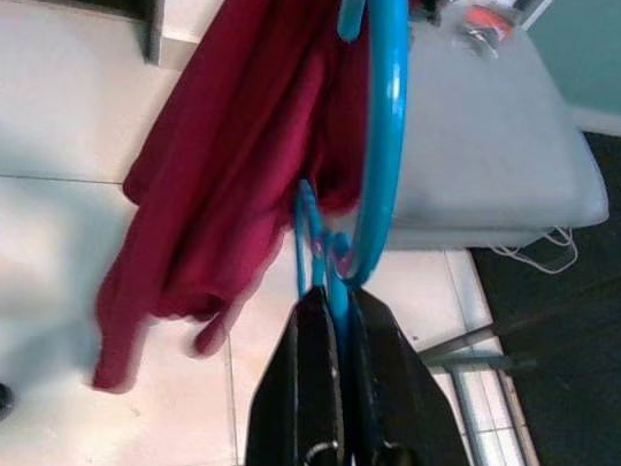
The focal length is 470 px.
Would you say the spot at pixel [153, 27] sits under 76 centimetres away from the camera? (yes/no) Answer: No
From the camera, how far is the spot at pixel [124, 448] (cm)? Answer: Roughly 76.5 centimetres.
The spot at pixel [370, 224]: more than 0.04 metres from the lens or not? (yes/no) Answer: Yes
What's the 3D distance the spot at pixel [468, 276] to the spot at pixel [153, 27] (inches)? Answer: ~38.3 inches
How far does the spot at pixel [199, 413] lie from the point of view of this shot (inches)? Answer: Its depth is about 32.5 inches.
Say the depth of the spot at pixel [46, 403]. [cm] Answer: Close to 75.1 centimetres.
